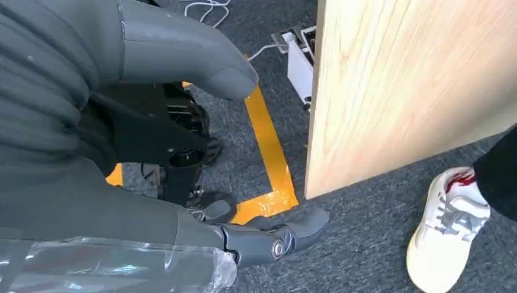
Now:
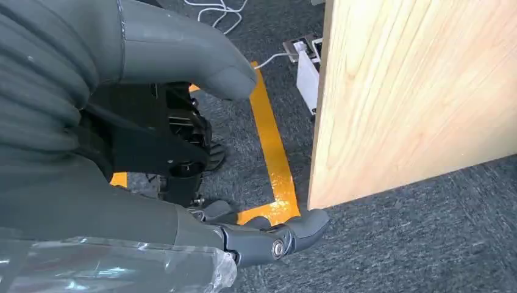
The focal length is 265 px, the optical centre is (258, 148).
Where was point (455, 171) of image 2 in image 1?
[446, 151]
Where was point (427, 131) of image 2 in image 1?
[418, 111]
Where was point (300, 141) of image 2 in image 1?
[294, 130]
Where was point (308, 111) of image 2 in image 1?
[300, 101]
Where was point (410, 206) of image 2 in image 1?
[404, 187]
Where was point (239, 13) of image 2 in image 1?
[226, 6]
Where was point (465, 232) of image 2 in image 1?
hidden
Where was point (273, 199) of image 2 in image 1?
[270, 189]
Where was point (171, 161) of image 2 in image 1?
[170, 150]
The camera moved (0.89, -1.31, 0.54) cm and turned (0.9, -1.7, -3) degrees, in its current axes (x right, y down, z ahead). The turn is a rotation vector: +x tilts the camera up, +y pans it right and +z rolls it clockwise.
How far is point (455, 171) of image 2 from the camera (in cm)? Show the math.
In image 1: (446, 151)
Lens distortion: small
Corrected for the turn = (446, 151) rotated by (-0.9, 1.7, 3) degrees = (458, 166)
Parallax in y = 166 - 171 = -5 px, too small to triangulate
Depth ≈ 72.0 cm
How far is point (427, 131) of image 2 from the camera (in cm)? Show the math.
In image 1: (418, 111)
Lens distortion: small
Corrected for the turn = (418, 111) rotated by (-0.9, 1.7, 3) degrees = (430, 123)
Parallax in y = 123 - 131 = -8 px, too small to triangulate
Depth ≈ 44.5 cm
